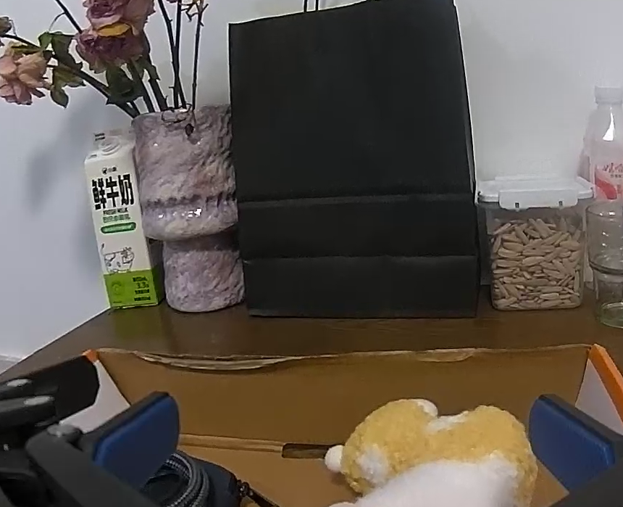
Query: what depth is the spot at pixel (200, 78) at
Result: 69.4 centimeters
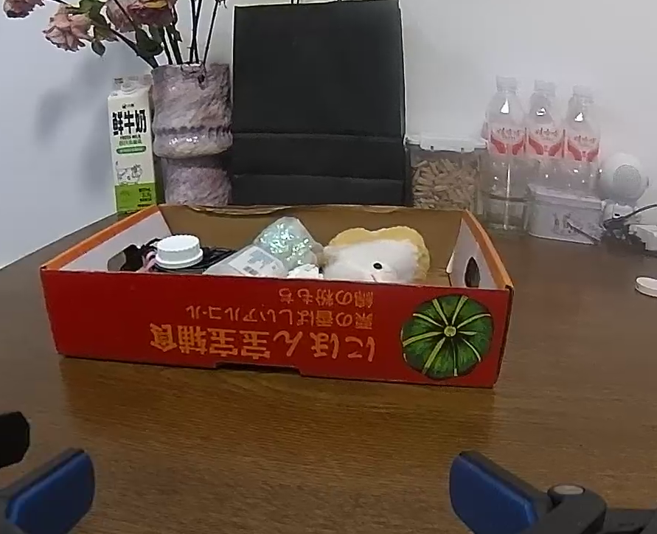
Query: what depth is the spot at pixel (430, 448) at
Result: 30.0 centimeters
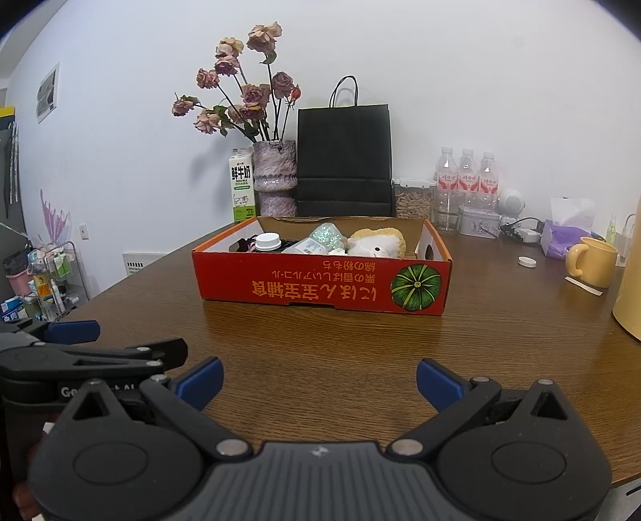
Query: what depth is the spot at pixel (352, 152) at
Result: 73.1 centimeters
